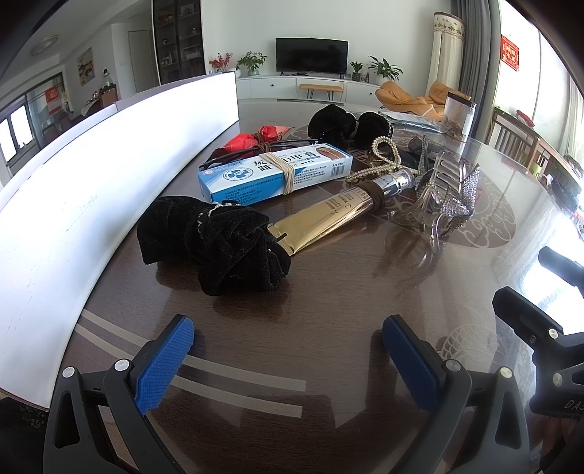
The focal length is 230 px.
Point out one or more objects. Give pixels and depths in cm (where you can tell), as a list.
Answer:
- gold tube (339,215): 15.7 cm
- blue-and-white box (273,173): 17.1 cm
- pearl clip (383,156): 20.9 cm
- black velvet scrunchie (215,244): 10.7 cm
- red packet (251,140)
- long white box (91,189)

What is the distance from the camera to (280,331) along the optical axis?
0.381 feet

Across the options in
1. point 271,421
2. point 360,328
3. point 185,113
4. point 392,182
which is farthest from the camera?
point 185,113

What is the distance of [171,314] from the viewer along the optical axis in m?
0.121

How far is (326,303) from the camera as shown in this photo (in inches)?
5.01

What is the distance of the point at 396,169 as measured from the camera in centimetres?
18.9

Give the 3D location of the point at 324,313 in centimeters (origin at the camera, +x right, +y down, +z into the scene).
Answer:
(2.2, 3.4, 12.3)

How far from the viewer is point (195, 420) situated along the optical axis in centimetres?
8.2

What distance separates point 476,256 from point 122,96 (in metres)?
4.757

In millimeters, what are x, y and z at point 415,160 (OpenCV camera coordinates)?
(147, -105, 210)

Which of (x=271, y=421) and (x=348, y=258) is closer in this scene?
(x=271, y=421)

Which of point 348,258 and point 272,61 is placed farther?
point 272,61

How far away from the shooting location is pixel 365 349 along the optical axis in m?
0.107

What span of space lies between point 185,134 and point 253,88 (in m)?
2.869

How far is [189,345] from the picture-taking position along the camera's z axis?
10.3cm

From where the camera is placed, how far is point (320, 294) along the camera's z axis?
0.131 m

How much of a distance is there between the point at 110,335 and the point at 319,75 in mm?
3163

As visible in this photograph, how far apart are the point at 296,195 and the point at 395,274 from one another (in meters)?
0.108
